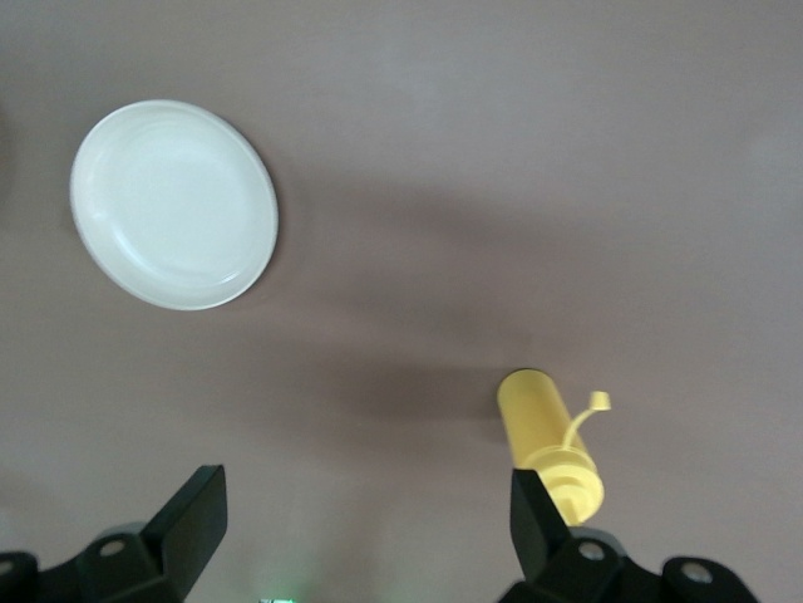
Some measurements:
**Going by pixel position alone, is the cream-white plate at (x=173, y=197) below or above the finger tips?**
above

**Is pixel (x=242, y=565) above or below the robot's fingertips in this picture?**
below

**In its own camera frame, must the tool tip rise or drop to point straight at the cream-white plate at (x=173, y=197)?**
up

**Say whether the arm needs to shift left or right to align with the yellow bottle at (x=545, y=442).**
right

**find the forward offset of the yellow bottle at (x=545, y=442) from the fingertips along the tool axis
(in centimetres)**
21.5 cm

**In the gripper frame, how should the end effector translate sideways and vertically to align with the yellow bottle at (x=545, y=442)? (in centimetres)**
12.5 cm to the right; 7.7 cm down

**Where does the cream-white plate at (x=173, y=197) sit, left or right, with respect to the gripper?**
left

